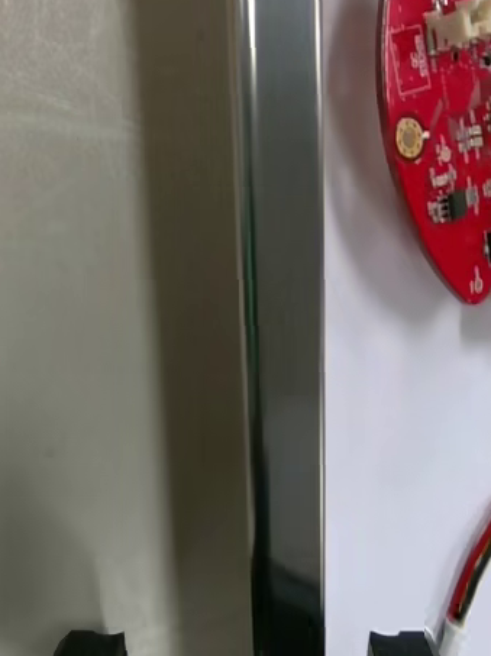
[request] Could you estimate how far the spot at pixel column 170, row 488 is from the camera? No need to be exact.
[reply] Around 11 cm.
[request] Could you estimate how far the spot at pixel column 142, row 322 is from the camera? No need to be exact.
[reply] Around 10 cm.
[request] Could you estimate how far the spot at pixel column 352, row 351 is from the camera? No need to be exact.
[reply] Around 12 cm.
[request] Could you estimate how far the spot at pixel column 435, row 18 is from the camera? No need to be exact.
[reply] Around 11 cm.
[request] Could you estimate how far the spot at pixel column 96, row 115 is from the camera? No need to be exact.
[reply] Around 9 cm.
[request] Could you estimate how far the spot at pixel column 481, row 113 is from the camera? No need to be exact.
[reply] Around 11 cm.
